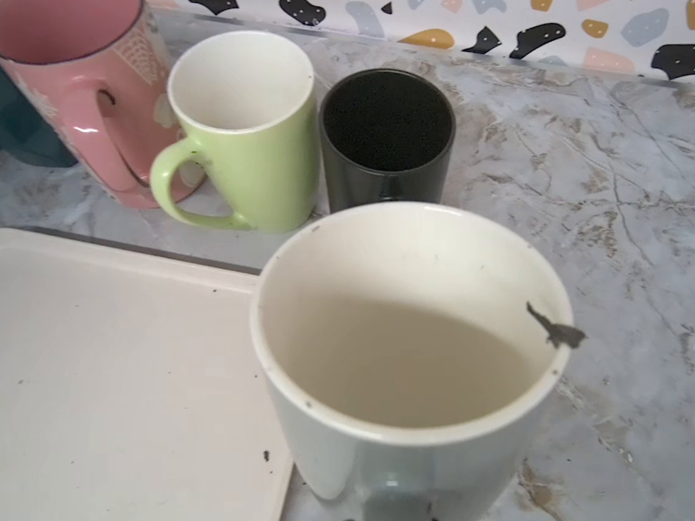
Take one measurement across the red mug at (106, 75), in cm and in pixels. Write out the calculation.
Actual size ≈ 8.0 cm
Endpoints: (49, 123), (157, 33)
Size in the image = √((157 − 49)² + (123 − 33)²) = 141 px
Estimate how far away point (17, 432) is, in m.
0.247
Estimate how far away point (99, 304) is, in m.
0.283
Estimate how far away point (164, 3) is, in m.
0.451
